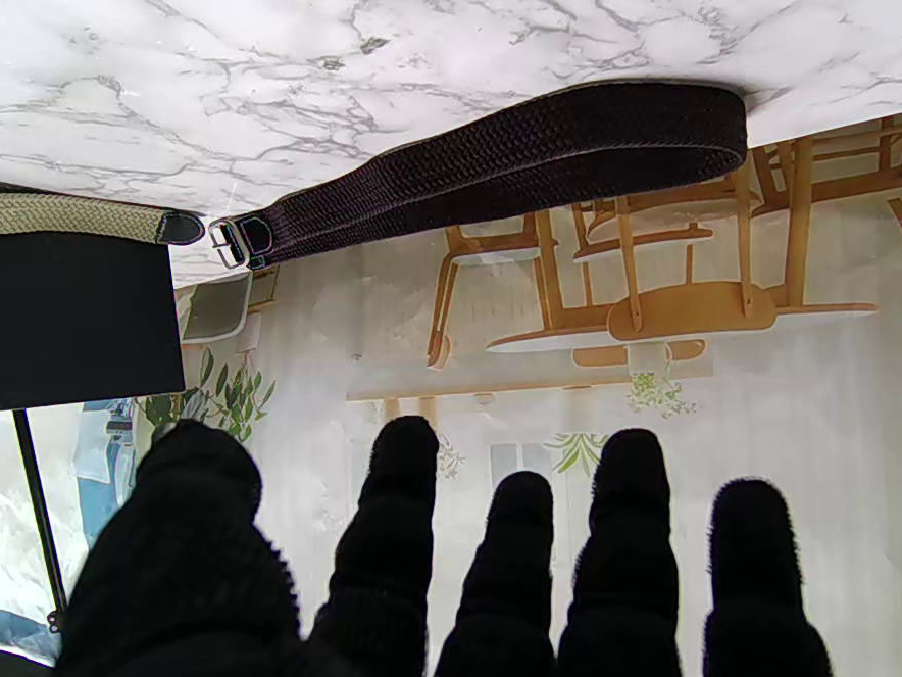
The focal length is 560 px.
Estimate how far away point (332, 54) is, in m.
0.242
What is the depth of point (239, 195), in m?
0.421
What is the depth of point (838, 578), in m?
0.573
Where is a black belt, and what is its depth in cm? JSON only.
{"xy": [607, 139], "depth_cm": 29.1}
